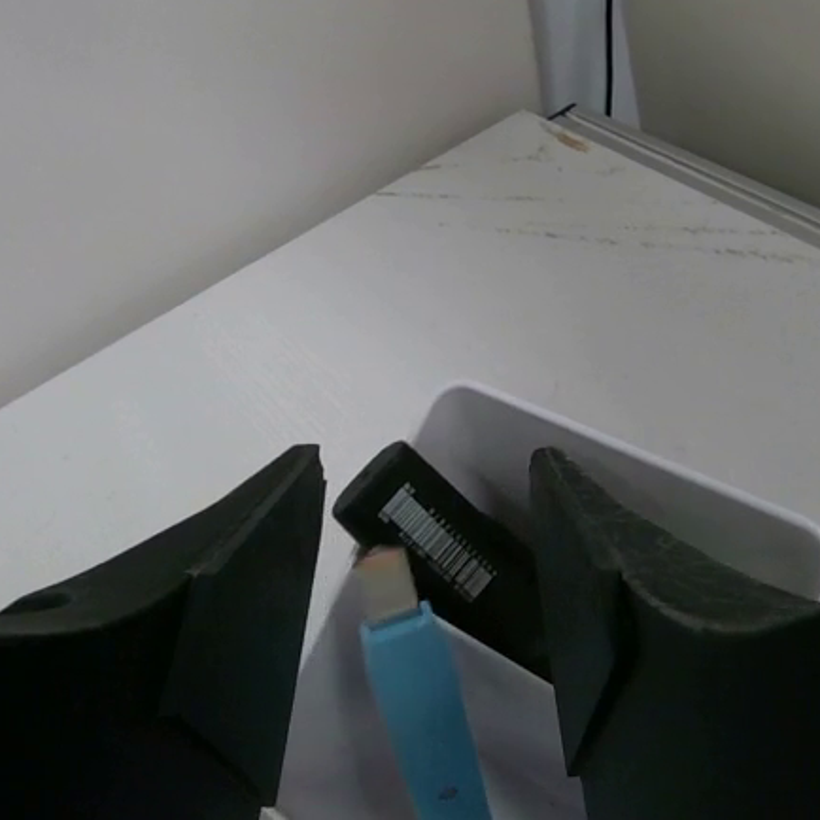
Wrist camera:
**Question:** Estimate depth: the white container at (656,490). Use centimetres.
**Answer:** 16.2cm.

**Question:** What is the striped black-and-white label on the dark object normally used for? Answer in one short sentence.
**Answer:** It is scanned to identify a product.

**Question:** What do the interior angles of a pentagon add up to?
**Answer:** 540 degrees

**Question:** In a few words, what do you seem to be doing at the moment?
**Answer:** Moving items into or out of a bin

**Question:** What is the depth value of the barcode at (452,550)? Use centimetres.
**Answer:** 17.4cm.

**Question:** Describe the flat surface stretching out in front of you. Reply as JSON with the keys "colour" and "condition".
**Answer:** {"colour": "white", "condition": "scuffed and marked near the far corner"}

